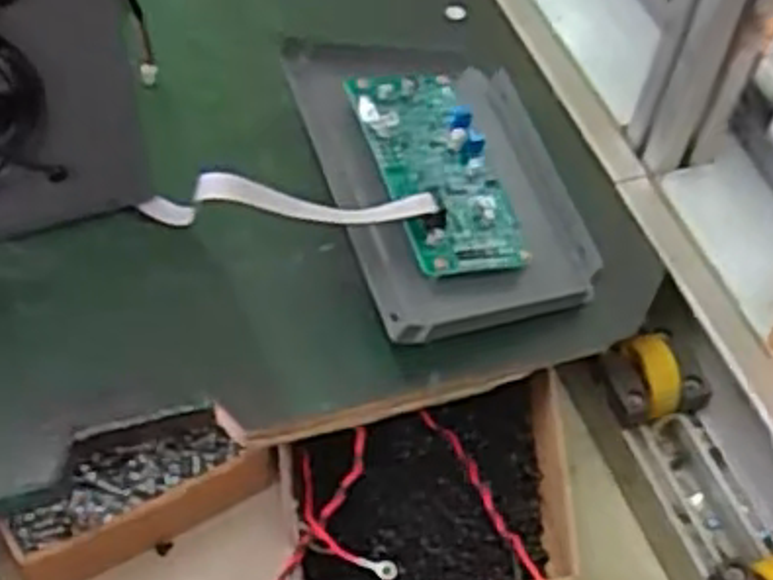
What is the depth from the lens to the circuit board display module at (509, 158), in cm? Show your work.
Edge pixels: (284, 44), (588, 301)
True span across the line of sight ~ 22.0 cm
Span in pixels = sqrt((588 - 284)**2 + (301 - 44)**2) = 398 px
Focal length ~ 1110 px
Distance = focal length * true span / span in pixels = 1110 * 22.0 / 398 = 61.4 cm
